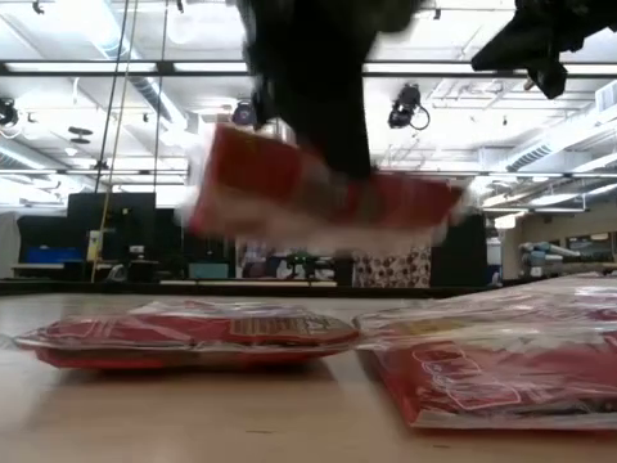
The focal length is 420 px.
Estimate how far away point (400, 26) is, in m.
0.271
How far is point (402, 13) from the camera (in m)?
0.259
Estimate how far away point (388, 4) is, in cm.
25.0
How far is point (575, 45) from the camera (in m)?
0.444
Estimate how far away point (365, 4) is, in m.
0.249
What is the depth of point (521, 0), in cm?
44.2
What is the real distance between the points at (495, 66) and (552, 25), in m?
0.061
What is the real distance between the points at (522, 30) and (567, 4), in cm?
4.4
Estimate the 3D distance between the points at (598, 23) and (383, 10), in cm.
31.8
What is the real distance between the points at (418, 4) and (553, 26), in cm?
27.2
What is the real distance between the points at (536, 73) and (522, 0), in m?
0.121
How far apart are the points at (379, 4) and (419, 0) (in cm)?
2.3
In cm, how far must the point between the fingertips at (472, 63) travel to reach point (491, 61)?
2.0
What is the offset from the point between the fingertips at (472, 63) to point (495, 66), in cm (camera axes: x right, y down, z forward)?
2.2, 0.6, -0.7
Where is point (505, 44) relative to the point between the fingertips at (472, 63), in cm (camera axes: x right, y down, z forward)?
2.3, -0.9, -2.8
